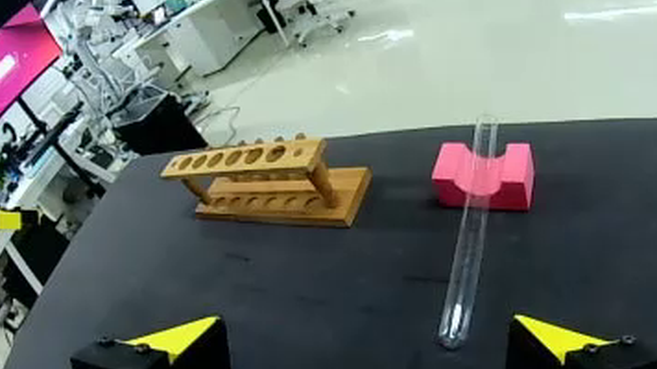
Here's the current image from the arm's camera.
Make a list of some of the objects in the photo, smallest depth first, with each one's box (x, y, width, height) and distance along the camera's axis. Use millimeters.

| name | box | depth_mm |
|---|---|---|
| pink block | [432, 142, 103, 68] | 292 |
| clear glass test tube | [436, 114, 62, 237] | 295 |
| wooden test tube rack | [161, 135, 210, 92] | 435 |

